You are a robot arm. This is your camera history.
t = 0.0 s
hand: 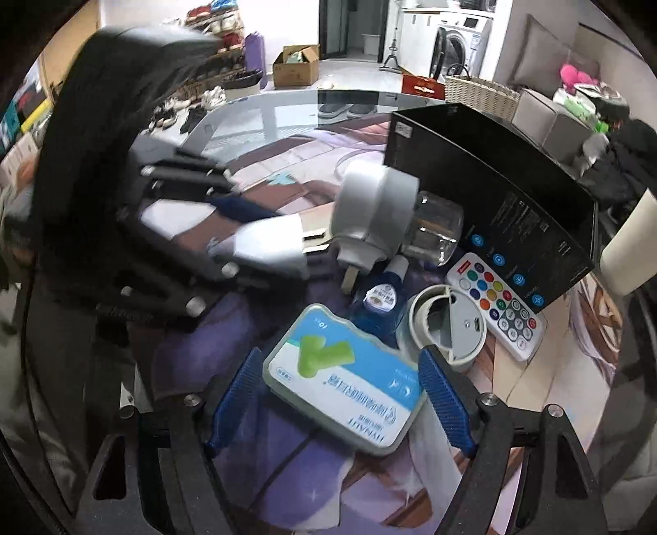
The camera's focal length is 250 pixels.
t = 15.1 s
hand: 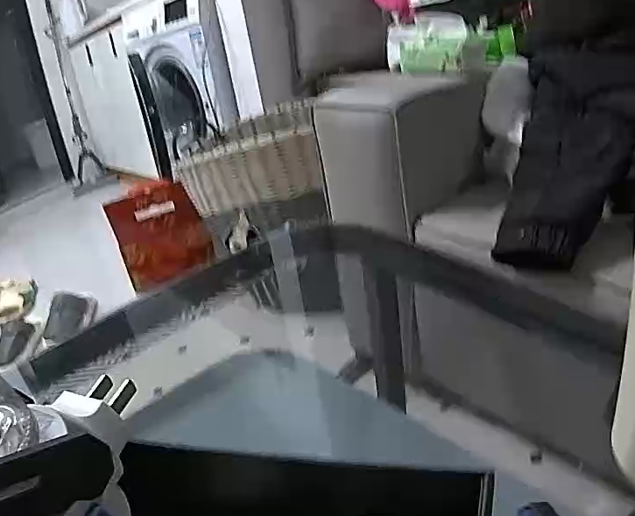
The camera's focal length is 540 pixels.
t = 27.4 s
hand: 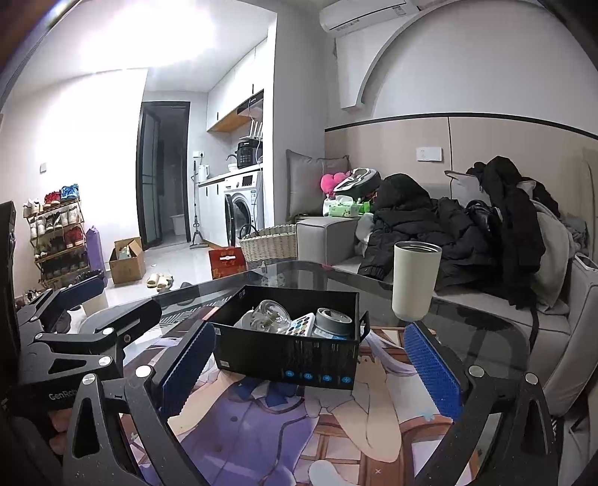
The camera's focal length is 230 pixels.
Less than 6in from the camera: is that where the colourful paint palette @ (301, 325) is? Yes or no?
no

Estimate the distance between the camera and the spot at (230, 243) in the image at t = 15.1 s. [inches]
46.7in

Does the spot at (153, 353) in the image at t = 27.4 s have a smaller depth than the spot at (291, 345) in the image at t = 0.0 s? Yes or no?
no

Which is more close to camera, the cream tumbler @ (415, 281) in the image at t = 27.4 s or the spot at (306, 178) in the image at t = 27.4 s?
the cream tumbler @ (415, 281) in the image at t = 27.4 s

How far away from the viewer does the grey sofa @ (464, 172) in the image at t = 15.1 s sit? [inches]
33.2in

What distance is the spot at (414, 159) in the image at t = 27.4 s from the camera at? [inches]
49.1in

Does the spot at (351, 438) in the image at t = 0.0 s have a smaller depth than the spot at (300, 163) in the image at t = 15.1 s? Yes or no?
yes

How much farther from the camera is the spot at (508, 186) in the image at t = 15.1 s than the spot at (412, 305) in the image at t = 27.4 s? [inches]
18.8in

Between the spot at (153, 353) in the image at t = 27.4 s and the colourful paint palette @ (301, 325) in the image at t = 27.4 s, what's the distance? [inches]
9.1in

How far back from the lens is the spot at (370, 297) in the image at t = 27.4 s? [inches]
18.8in

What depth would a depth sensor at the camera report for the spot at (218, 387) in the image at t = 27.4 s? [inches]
8.9in

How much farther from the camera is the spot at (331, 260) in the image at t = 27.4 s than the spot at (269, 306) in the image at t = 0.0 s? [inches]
32.1in

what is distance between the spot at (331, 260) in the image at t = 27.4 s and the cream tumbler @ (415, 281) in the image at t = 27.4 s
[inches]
25.1in

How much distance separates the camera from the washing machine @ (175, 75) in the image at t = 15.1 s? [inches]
60.7in

